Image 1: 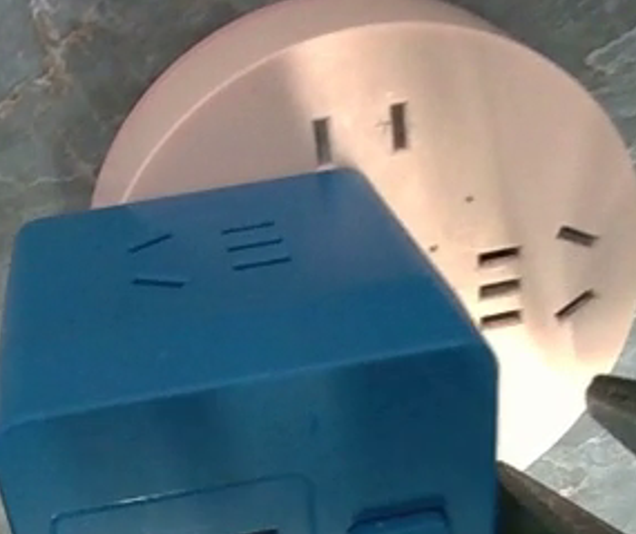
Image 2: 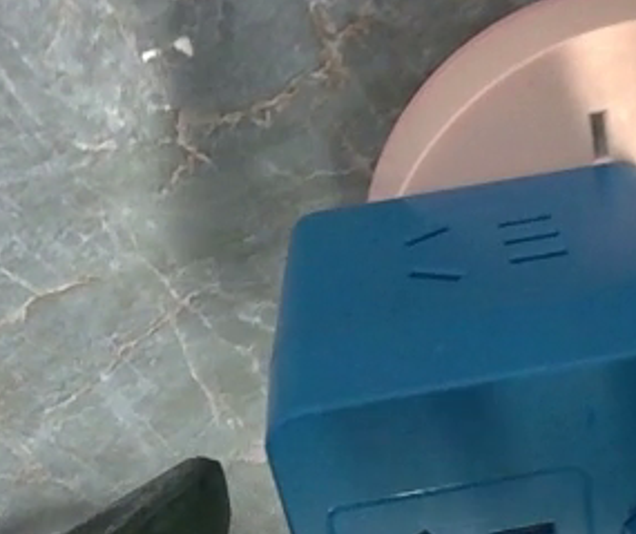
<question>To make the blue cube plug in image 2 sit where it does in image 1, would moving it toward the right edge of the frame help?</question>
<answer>no</answer>
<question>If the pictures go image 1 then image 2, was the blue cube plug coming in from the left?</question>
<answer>yes</answer>
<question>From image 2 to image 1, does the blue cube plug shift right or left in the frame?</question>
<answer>left</answer>
